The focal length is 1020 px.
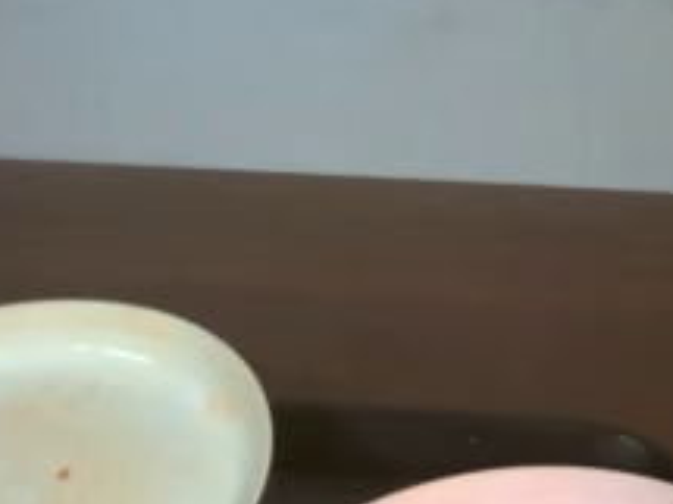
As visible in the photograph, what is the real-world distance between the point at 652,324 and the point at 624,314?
0.052ft

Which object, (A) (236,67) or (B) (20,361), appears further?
(A) (236,67)

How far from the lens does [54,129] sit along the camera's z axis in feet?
2.28

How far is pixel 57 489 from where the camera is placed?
0.37 m

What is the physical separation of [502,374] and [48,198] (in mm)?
326

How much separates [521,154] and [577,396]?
0.24 metres

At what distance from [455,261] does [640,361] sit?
13.0cm

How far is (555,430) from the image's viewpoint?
39.9 cm

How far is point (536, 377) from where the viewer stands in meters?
0.44

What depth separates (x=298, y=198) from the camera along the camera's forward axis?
0.63 metres

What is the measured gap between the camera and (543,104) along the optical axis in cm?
61.4

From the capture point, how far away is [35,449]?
38.6 centimetres

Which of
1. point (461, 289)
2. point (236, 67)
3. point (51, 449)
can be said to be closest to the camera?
point (51, 449)

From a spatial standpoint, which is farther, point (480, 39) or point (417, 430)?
point (480, 39)

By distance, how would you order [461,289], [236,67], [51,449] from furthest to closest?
[236,67] > [461,289] > [51,449]

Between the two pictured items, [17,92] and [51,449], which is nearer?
[51,449]

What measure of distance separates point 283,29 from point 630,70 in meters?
0.21

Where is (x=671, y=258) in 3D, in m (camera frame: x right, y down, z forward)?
(0.182, 0.003, 0.530)

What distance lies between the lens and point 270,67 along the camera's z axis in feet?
2.11

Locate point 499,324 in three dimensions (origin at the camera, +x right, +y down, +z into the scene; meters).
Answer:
(0.079, 0.034, 0.480)

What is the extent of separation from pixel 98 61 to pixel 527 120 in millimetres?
268

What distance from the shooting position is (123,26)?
2.142 feet

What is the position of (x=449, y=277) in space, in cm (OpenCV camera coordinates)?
(6.0, 1.3, 52.6)
